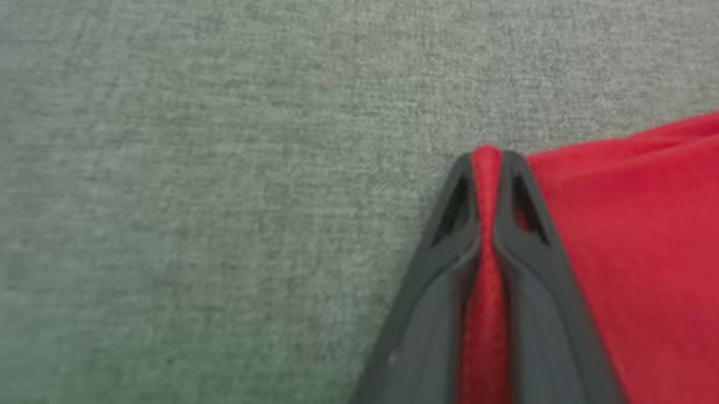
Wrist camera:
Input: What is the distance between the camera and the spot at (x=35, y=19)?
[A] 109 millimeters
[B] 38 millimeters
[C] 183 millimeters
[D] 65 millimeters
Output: A
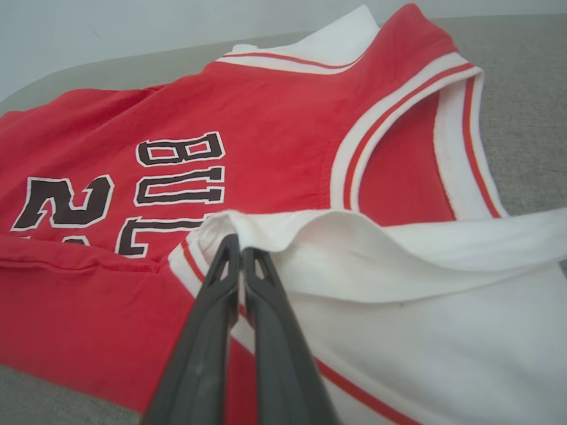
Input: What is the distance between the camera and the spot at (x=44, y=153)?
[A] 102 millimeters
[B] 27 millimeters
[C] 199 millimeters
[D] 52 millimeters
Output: C
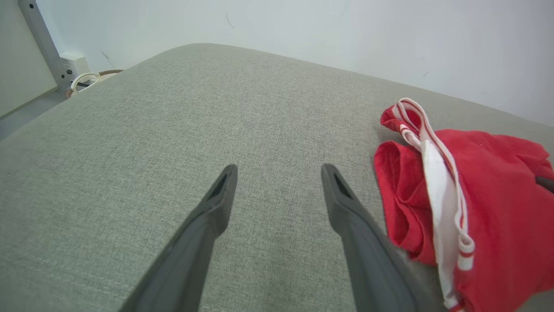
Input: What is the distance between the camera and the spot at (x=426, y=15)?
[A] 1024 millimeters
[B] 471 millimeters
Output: B
